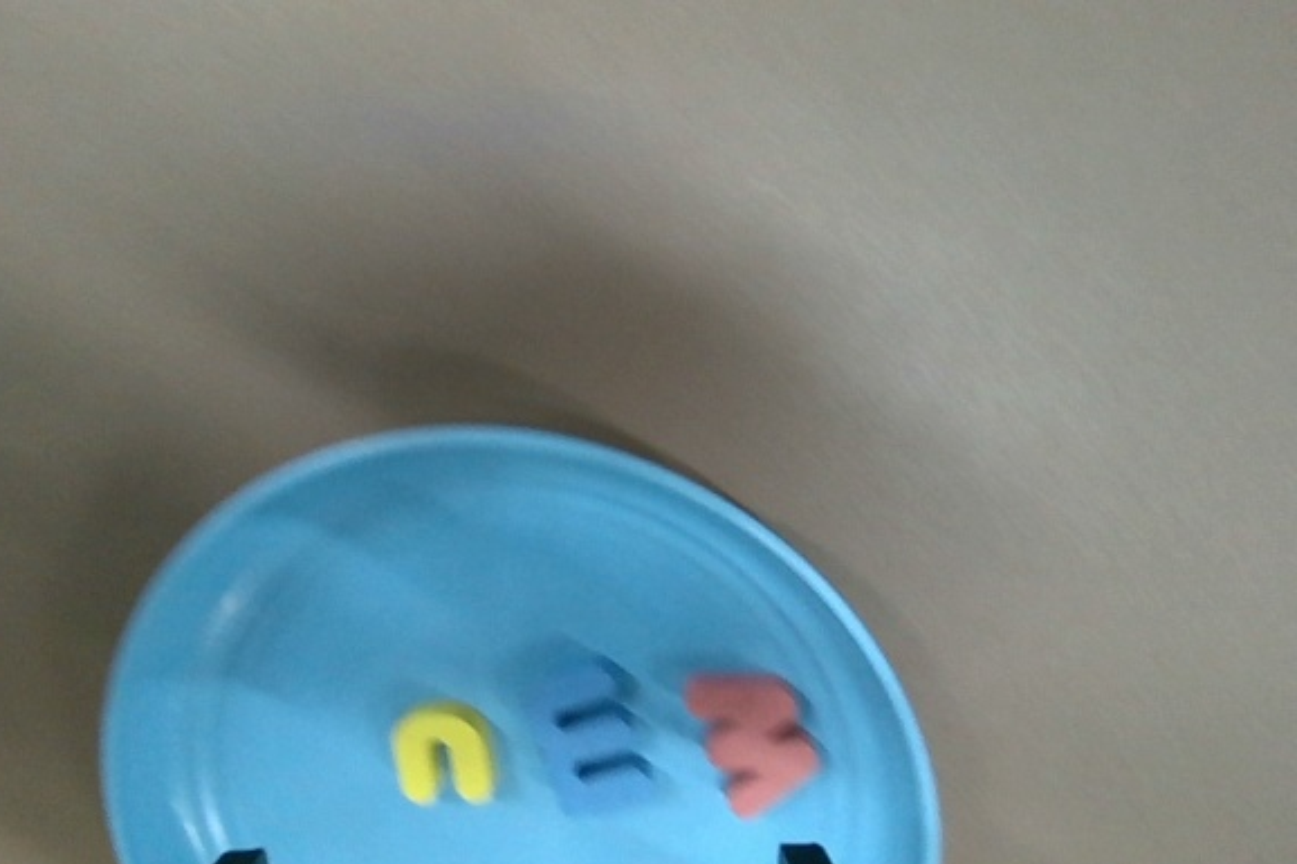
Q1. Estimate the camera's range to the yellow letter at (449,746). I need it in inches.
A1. 8.3 inches.

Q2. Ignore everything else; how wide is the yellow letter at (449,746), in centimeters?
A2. 2.5 centimeters.

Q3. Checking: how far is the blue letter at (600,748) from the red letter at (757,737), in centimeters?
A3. 3.7 centimeters.

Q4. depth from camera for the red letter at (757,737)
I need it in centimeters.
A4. 19.5 centimeters.

